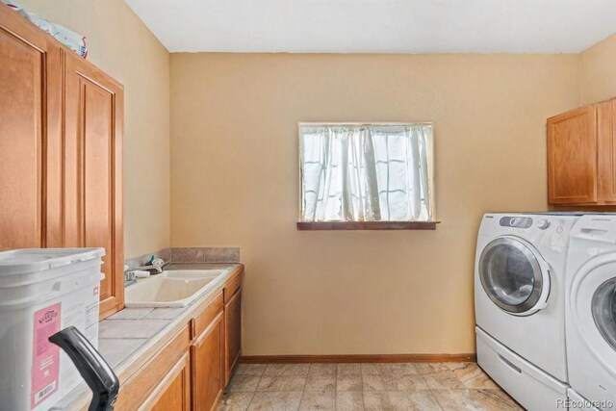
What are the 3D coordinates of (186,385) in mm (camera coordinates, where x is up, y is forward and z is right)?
(-877, 1631, -593)

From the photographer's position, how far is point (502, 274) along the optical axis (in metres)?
2.49

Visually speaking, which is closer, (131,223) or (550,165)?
(131,223)

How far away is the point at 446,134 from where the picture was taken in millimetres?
2930

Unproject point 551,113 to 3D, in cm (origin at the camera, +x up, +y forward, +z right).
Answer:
(81, 293, 213)

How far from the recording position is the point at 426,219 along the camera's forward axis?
2.92 meters

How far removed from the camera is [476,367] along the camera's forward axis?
111 inches

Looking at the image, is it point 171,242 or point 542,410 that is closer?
point 542,410

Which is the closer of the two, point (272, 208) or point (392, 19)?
point (392, 19)

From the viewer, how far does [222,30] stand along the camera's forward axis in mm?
2580

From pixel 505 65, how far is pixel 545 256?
179cm

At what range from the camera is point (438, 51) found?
290 cm

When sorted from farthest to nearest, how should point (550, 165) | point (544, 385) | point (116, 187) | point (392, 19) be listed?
point (550, 165), point (392, 19), point (544, 385), point (116, 187)

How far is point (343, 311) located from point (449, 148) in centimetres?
170

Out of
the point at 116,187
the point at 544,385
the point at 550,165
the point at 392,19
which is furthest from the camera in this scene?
the point at 550,165

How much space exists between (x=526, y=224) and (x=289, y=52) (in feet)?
7.54

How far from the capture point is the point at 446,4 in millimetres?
2248

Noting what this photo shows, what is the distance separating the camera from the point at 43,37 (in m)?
1.11

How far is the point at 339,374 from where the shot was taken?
270 cm

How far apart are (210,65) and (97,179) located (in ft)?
6.18

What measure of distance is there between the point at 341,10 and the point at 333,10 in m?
0.05

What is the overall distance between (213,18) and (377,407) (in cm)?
297

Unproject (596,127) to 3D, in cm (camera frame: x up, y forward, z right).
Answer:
(57, 246, 212)
